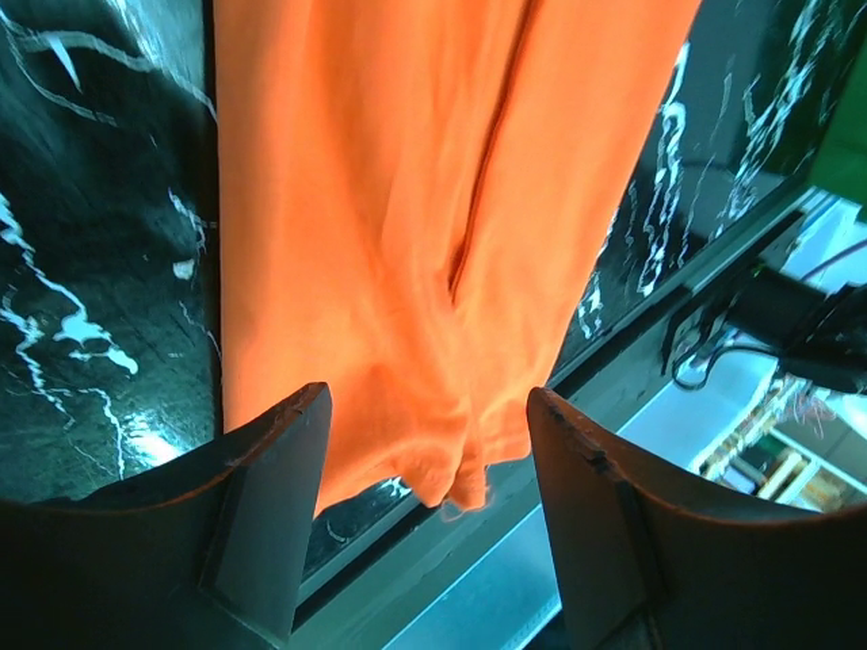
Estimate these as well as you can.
sideways move to the orange cloth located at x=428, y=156 = Left 0.1 cm.
gripper approach offset of the orange cloth = 7.8 cm.
